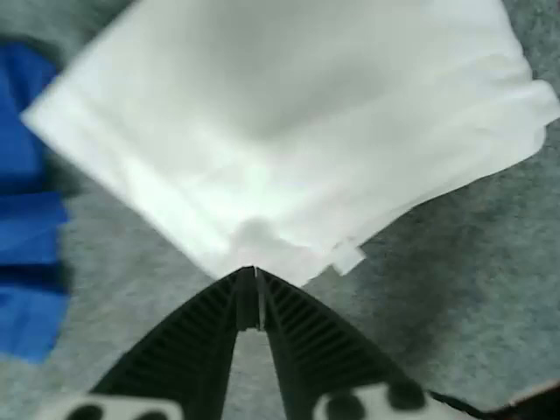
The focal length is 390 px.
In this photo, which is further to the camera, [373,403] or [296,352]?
[296,352]

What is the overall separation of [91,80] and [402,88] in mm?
135

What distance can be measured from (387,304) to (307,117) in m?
0.12

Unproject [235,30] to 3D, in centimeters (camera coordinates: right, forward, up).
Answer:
(-1.8, 16.7, 7.6)

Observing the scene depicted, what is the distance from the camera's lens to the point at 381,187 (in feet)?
0.62

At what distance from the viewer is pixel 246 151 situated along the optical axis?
0.18 metres

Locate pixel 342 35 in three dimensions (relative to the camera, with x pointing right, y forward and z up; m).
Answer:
(0.027, 0.167, 0.074)

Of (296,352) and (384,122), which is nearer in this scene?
(296,352)

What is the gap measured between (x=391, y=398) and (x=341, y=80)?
135 millimetres

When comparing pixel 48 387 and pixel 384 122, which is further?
pixel 48 387

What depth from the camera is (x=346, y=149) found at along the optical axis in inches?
7.13

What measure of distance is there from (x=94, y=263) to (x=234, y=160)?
10.2cm

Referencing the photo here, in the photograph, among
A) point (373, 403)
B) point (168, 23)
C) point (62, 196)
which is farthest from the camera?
point (62, 196)

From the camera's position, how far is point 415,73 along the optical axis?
171 mm

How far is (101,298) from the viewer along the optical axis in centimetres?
22.7

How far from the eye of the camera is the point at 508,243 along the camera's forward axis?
0.702 feet

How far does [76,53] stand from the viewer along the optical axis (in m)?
0.18

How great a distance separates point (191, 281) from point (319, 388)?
0.15m

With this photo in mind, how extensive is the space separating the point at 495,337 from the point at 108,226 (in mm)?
231

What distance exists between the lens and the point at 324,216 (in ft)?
0.63

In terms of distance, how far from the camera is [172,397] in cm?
7.9

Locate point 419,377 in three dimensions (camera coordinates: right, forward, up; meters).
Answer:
(0.087, 0.246, -0.103)

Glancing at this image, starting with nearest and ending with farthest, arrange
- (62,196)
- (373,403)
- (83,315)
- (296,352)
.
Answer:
(373,403) < (296,352) < (62,196) < (83,315)
